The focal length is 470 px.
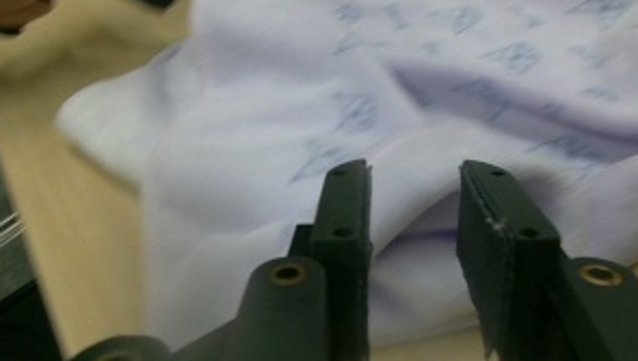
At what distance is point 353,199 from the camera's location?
0.09 m

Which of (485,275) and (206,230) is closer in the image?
(485,275)

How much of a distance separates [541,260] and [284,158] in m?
0.15

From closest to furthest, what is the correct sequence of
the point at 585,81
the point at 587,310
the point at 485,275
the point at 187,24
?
the point at 587,310, the point at 485,275, the point at 585,81, the point at 187,24

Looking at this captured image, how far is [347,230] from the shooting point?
80 mm

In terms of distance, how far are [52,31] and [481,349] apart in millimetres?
454

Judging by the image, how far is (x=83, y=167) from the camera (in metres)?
0.31

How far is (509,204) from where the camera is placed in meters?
0.08

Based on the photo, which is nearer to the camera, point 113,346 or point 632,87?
point 113,346

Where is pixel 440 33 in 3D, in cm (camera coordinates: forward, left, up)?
(28.3, -7.5, 9.1)

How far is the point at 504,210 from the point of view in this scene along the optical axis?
81 mm

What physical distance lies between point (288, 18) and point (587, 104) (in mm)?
163

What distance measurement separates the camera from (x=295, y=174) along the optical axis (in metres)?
0.20

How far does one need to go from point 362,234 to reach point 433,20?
0.25 metres

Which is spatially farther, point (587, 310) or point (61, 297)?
point (61, 297)

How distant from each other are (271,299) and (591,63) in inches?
9.28

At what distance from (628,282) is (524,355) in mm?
21

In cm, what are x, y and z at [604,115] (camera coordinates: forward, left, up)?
(19.7, -12.8, 2.9)

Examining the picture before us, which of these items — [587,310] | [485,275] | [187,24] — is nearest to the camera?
[587,310]

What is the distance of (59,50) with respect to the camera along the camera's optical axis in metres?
0.42

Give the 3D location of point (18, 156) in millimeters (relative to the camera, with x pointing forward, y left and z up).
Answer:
(337, 199, 16)

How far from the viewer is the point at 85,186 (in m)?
0.29

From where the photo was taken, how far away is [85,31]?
430 millimetres
